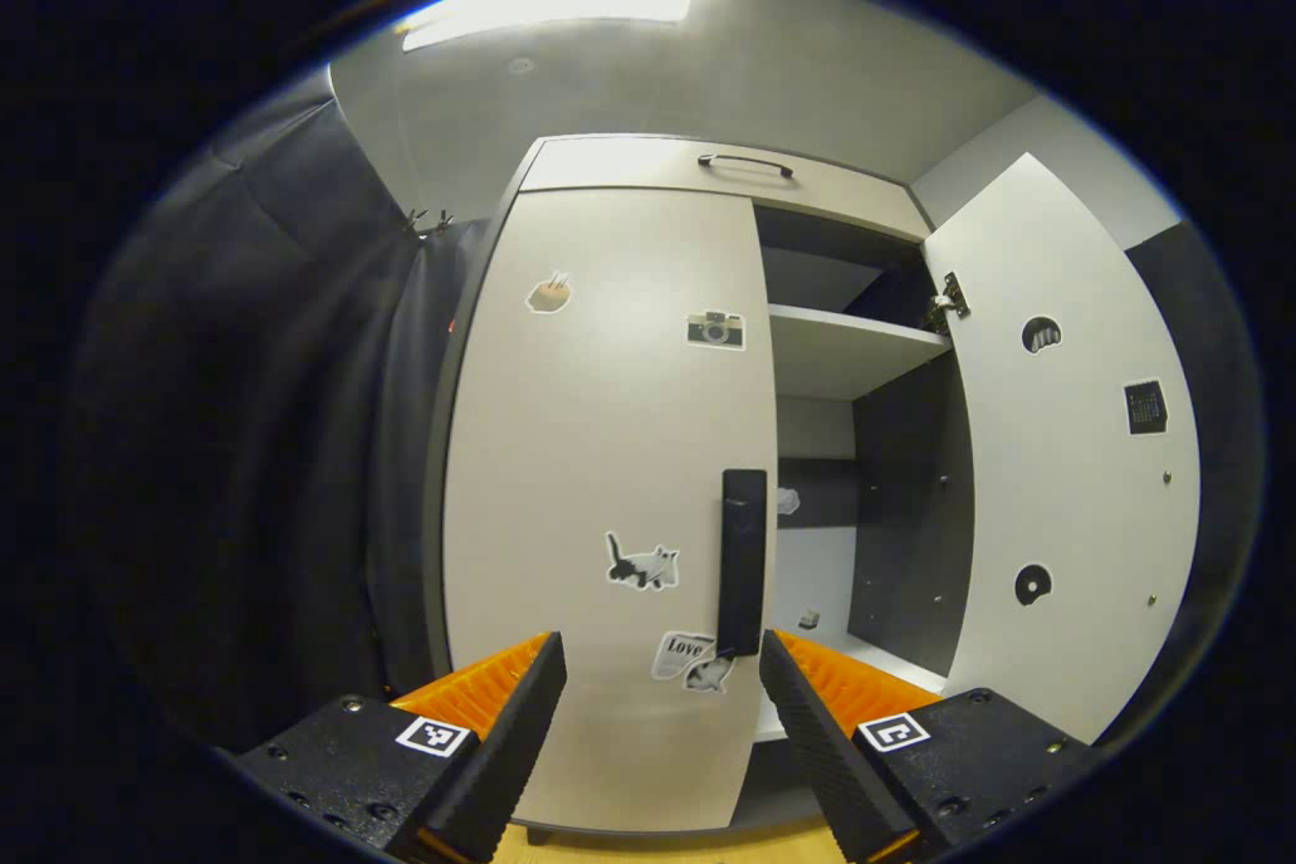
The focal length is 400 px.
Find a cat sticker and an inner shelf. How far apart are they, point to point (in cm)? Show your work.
Cat sticker: pixel (642, 562), depth ≈ 27.0 cm
Inner shelf: pixel (849, 346), depth ≈ 39.4 cm
Gap in the image plane ≈ 31.4 cm
Depth gap = 39.4 - 27.0 = 12.4 cm
Total distance = sqrt(gap in the image plane^2 + depth gap^2) = sqrt(31.4^2 + 12.4^2) = 33.8 cm
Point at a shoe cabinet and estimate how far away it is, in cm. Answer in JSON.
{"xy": [610, 164], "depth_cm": 33.3}
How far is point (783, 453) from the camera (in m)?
0.617
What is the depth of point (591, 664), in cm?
25.9
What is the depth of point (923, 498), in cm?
41.7
